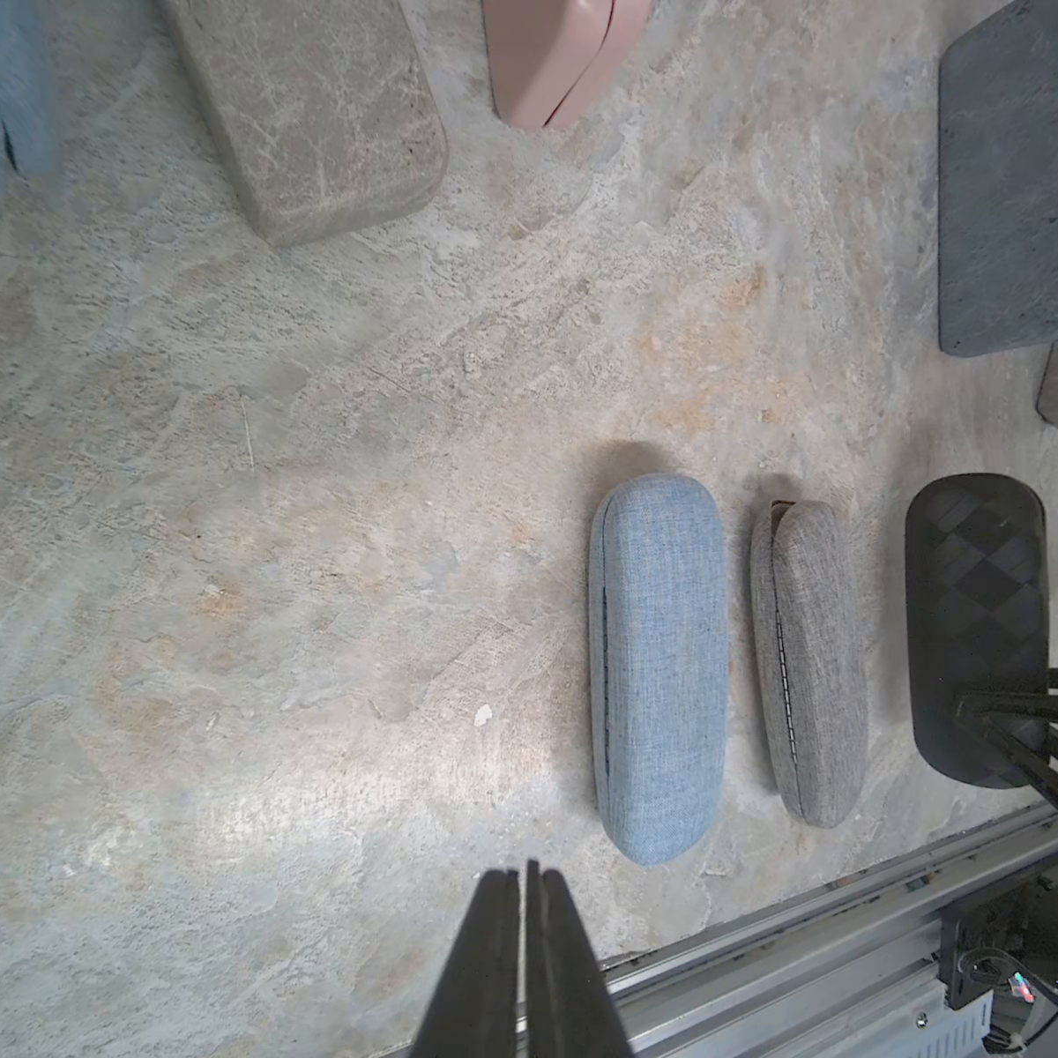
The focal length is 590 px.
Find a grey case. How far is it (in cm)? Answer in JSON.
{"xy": [810, 663], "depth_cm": 27.7}
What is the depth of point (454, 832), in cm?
24.5
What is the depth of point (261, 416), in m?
0.20
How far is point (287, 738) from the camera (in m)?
0.21
